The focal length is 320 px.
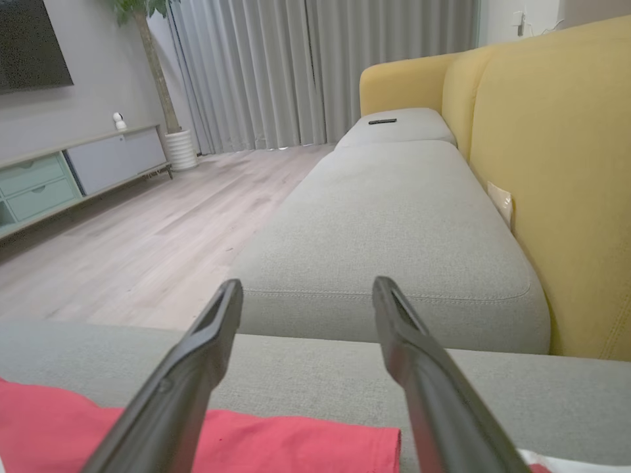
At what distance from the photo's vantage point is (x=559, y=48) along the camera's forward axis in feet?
2.063

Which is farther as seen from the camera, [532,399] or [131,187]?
[131,187]

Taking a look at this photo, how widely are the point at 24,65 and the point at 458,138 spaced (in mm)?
2692

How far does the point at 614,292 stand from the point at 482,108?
0.940 m

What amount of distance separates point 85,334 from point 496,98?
3.734 feet

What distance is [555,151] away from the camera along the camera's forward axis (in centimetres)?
53.6

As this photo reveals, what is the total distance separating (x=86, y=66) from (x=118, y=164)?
893mm

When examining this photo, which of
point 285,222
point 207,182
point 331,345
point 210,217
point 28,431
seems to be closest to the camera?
point 28,431

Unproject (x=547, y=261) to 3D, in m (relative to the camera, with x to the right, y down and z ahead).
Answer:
(0.378, 0.041, 0.532)

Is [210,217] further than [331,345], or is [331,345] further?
[210,217]

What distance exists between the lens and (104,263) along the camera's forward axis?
5.067ft

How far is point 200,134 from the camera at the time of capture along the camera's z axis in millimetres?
4025

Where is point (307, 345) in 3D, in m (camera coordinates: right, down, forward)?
(-0.010, 0.135, 0.393)

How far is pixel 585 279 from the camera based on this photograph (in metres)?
0.428

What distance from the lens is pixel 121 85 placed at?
293.7cm

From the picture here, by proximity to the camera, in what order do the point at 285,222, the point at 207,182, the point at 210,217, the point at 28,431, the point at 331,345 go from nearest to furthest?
the point at 28,431
the point at 331,345
the point at 285,222
the point at 210,217
the point at 207,182

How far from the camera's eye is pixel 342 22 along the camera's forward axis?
3183 millimetres

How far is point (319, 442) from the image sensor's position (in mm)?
220

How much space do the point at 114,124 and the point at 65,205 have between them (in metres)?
1.118

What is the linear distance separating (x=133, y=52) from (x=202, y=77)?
783mm

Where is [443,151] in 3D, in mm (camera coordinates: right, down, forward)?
(459, -304, 1205)

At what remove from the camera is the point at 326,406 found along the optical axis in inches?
11.16

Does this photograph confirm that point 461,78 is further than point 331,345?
Yes
